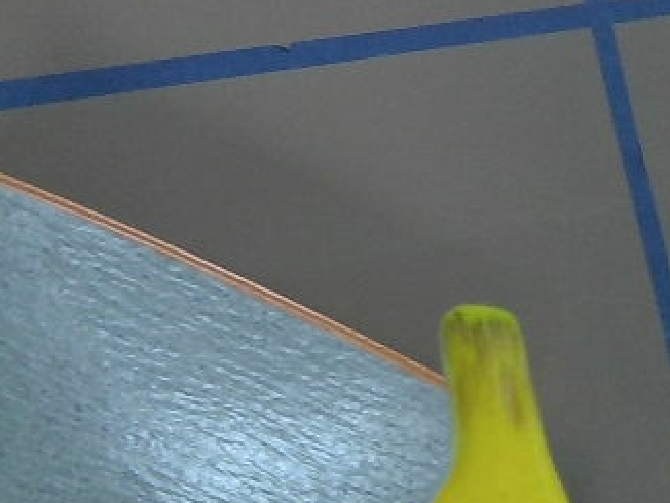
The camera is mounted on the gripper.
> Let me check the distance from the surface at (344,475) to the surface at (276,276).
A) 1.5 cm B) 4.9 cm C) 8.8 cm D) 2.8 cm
C
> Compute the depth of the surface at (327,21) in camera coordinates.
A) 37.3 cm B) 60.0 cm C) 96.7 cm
A
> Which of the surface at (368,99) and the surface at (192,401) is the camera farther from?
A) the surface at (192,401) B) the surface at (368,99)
B
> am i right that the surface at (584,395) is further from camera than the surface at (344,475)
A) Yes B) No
A
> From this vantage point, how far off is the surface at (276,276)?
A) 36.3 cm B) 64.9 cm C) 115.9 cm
A
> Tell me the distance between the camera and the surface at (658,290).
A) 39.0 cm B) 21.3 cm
A
